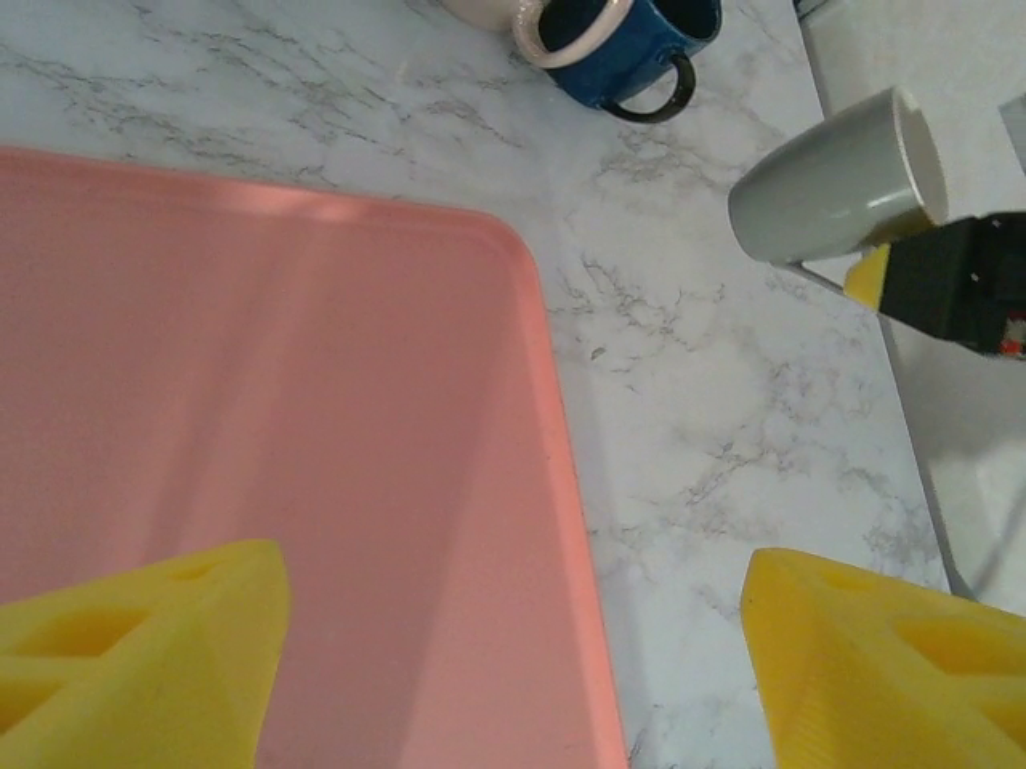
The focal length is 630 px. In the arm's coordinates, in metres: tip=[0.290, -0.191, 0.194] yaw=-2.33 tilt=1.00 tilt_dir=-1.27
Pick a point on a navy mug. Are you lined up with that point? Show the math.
Navy mug: at (661, 32)
Going straight down, the gripper lands at: (226, 574)
Gap right in the picture ≈ 0.170 m
Gap up in the picture ≈ 0.296 m
Picture right, in the arm's axes = (cos(yaw), sin(yaw)) = (cos(-2.33), sin(-2.33)) = (-0.688, -0.725)
Picture up, in the arm's axes = (-sin(yaw), cos(yaw)) = (0.725, -0.688)
Move = gap right × picture right + gap up × picture up = 0.170 × (-0.688, -0.725) + 0.296 × (0.725, -0.688) = (0.098, -0.327) m
Goal = tip + move = (0.290, -0.191) + (0.098, -0.327) = (0.388, -0.518) m
Length of the move = √(0.098² + (-0.327)²) = 0.341 m
Lined up (within 0.02 m)? 0.341 ≥ 0.02, so no
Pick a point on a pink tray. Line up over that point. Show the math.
Pink tray: at (308, 369)
Going straight down, the gripper lands at: (226, 574)
Gap right in the picture ≈ 0.021 m
Gap up in the picture ≈ 0.086 m
Picture right, in the arm's axes = (cos(yaw), sin(yaw)) = (cos(-2.33), sin(-2.33)) = (-0.688, -0.725)
Picture up, in the arm's axes = (-sin(yaw), cos(yaw)) = (0.725, -0.688)
Move = gap right × picture right + gap up × picture up = 0.021 × (-0.688, -0.725) + 0.086 × (0.725, -0.688) = (0.048, -0.074) m
Goal = tip + move = (0.290, -0.191) + (0.048, -0.074) = (0.338, -0.265) m
Length of the move = √(0.048² + (-0.074)²) = 0.088 m
Lined up before moving (within 0.02 m)? 0.088 ≥ 0.02, so no
